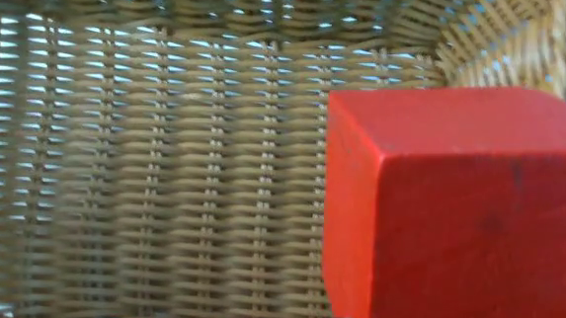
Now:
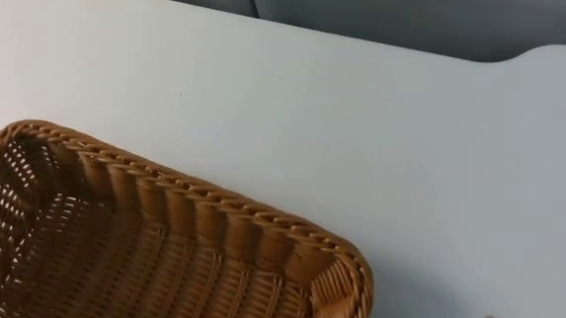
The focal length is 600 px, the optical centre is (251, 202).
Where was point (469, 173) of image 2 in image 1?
out of view
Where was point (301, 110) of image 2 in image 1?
hidden
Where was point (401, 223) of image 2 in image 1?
out of view
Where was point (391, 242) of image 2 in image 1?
out of view
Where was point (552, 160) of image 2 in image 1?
out of view
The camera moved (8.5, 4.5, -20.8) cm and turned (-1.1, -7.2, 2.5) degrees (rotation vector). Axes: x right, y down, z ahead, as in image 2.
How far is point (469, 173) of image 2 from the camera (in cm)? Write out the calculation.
Same point in image 1: out of view, so can't triangulate
Depth by eye ≈ 47.4 cm
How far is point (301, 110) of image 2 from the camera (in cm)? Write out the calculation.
Same point in image 1: hidden, so can't triangulate
Depth by eye ≈ 51.5 cm
